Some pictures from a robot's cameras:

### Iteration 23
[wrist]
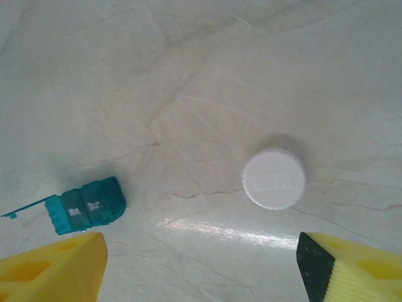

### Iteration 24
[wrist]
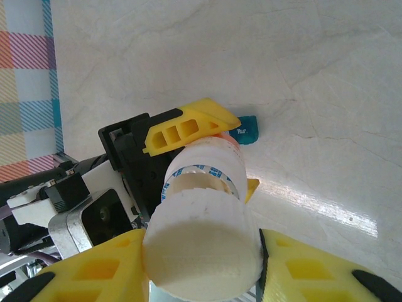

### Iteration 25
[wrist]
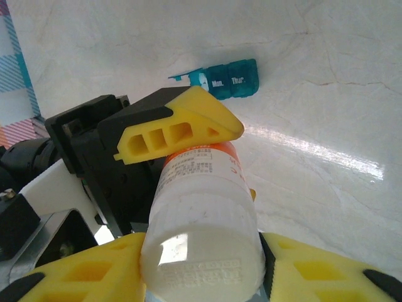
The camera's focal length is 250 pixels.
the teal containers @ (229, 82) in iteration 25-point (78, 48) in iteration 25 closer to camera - the teal containers @ (229, 82) in iteration 25
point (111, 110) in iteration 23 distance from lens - 22.3 cm
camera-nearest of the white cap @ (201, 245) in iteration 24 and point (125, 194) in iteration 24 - the white cap @ (201, 245) in iteration 24
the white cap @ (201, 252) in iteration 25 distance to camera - 7.3 cm
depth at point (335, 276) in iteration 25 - 6.4 cm
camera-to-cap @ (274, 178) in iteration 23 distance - 16.5 cm
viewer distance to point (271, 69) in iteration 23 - 16.6 cm
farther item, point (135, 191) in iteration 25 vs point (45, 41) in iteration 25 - point (45, 41) in iteration 25
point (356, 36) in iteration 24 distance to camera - 27.3 cm
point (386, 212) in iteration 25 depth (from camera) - 27.0 cm
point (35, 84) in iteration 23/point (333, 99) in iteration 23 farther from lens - point (35, 84) in iteration 23
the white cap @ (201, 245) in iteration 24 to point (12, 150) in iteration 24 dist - 81.0 cm
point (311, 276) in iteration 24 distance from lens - 7.0 cm
